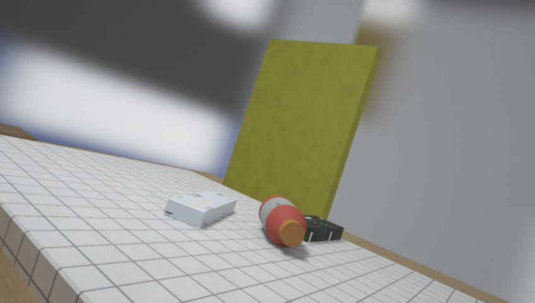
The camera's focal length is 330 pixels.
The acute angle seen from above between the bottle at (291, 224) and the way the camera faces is 9 degrees.
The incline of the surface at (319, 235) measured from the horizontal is 90 degrees.
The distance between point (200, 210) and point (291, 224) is 4.4 in.
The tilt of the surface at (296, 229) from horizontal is 90 degrees.
